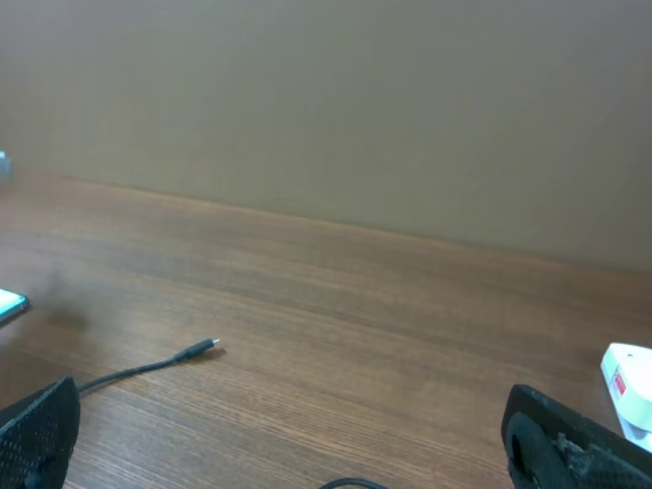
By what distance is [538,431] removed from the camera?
0.085m

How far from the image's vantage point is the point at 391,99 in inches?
21.93

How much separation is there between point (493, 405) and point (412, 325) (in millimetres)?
107

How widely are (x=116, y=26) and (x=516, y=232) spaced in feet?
2.068

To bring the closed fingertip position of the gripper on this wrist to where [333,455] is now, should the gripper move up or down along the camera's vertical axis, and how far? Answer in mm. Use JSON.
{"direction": "down", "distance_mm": 106}

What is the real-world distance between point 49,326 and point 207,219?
282mm

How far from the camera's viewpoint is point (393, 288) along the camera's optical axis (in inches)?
19.35

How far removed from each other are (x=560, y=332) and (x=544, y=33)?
31.4 cm

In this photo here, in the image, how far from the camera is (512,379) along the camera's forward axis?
372mm

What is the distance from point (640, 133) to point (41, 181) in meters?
0.879

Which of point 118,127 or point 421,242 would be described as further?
point 118,127

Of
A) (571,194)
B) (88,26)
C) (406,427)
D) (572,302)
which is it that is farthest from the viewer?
(88,26)

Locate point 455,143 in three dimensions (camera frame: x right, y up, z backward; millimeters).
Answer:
(159, 125, -558)

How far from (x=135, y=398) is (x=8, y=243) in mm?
352

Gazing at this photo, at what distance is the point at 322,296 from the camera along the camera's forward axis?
46.7cm

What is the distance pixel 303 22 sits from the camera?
54.7cm

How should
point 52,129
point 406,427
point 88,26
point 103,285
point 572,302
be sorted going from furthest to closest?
point 52,129
point 88,26
point 572,302
point 103,285
point 406,427

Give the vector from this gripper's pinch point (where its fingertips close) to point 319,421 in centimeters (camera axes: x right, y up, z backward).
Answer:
(0.3, -9.3, -22.3)

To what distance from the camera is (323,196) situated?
2.094ft

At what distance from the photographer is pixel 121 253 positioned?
1.718 feet

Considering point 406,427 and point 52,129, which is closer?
point 406,427

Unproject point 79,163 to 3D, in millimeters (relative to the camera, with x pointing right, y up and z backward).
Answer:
(-436, 143, -743)

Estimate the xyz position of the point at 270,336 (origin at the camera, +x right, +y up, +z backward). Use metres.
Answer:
(-0.051, -0.084, -0.402)

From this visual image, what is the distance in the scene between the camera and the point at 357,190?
0.620 metres

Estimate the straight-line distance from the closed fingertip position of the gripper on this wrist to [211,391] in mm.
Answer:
265

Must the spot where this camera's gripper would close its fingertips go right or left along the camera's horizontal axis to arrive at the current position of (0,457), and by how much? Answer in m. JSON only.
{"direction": "left", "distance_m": 0.045}

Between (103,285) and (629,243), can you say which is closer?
(103,285)
